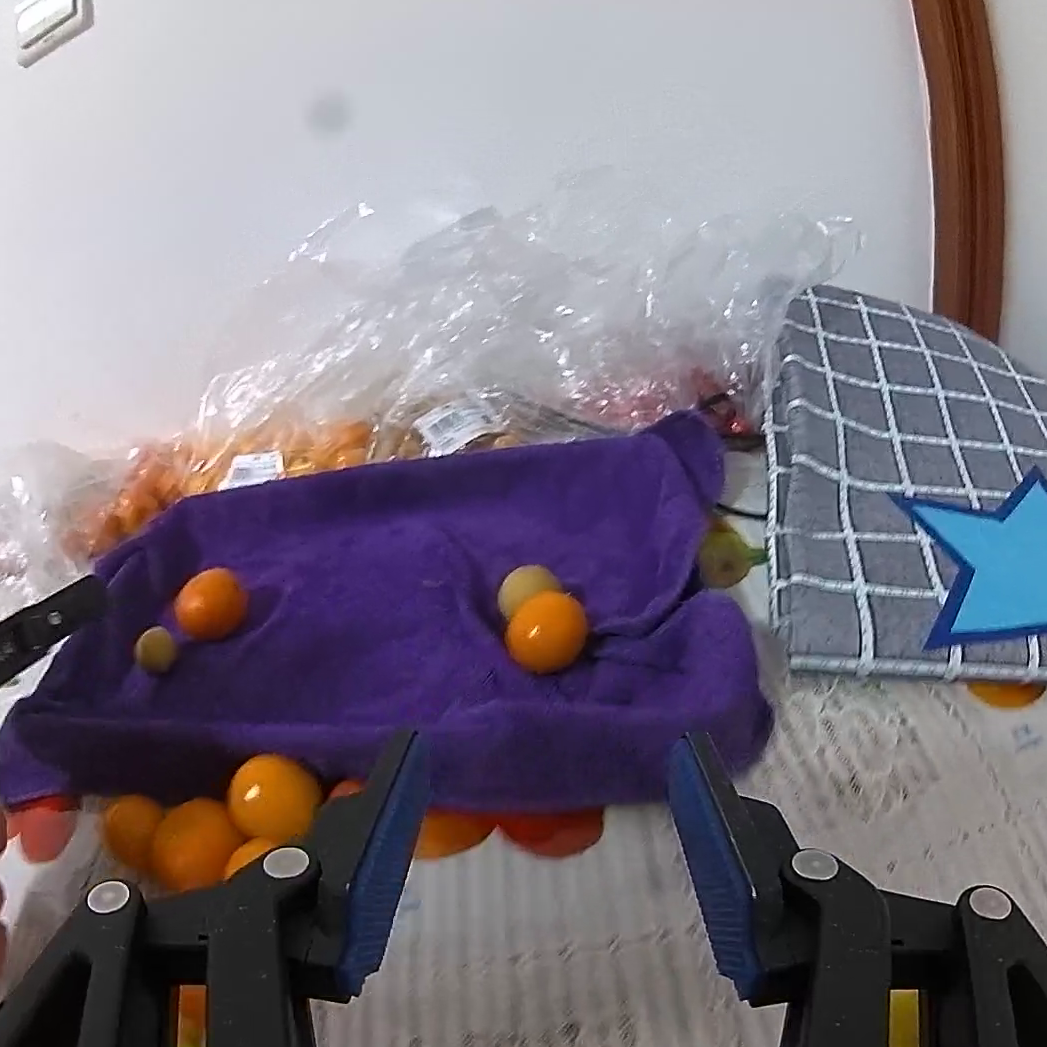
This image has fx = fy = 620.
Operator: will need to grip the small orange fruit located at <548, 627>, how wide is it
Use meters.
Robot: Around 0.030 meters.
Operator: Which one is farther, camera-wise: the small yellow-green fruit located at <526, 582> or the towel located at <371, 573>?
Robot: The towel.
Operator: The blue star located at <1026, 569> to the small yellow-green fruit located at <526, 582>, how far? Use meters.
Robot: Around 0.242 meters.
